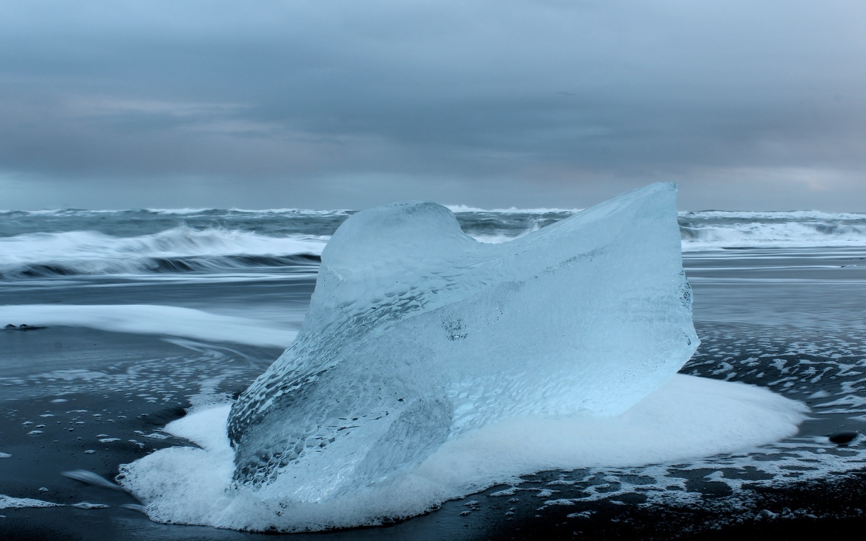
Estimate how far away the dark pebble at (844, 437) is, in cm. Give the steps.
Endpoints: (828, 437), (860, 434)
Real size ≈ 12.0 cm
Size in pixels = √((860 - 828)² + (437 - 434)²) = 32 px
Focal length ≈ 700 px
Distance from the camera = focal length · real size / size in pixels = 700 · 12.0 / 32 = 262.5 cm
